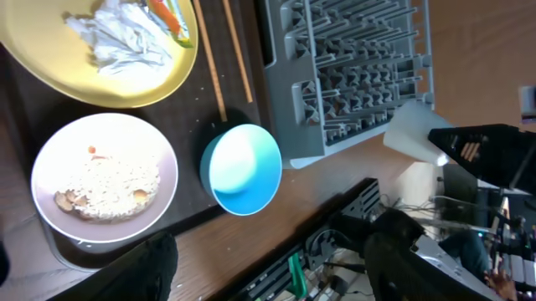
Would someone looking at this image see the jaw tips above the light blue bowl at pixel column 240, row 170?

No.

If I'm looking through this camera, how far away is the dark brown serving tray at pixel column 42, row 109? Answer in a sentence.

The dark brown serving tray sits about 24.9 centimetres away.

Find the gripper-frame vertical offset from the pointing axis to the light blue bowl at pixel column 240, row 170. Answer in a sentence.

The up/down move of the end effector in its own frame that lines it up with the light blue bowl at pixel column 240, row 170 is 13.2 centimetres down.

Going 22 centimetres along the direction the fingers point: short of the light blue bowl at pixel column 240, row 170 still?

Yes.

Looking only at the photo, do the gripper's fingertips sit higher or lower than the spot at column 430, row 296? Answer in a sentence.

In the photo, the gripper's fingertips appear higher than the spot at column 430, row 296.

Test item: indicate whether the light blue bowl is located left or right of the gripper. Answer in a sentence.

Pretty sure it's left.

